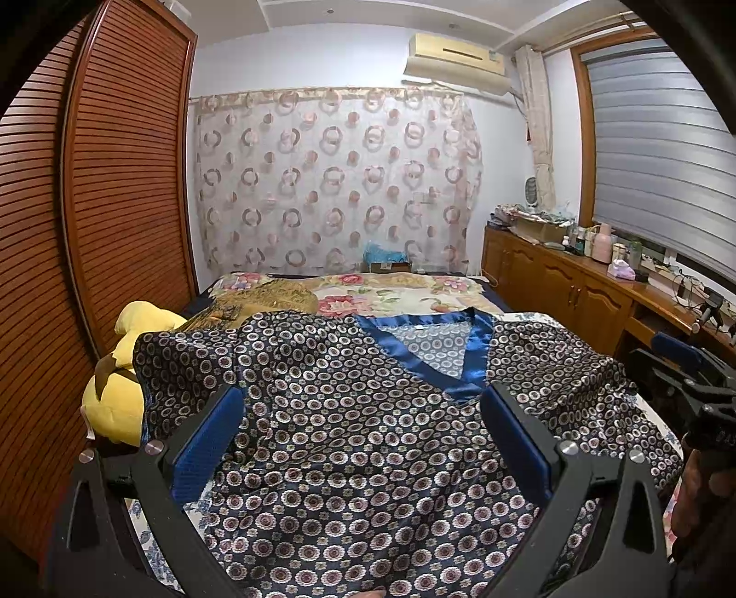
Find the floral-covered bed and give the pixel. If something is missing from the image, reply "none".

391,295

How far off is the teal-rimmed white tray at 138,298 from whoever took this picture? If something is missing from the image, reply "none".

none

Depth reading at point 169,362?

Maybe 278mm.

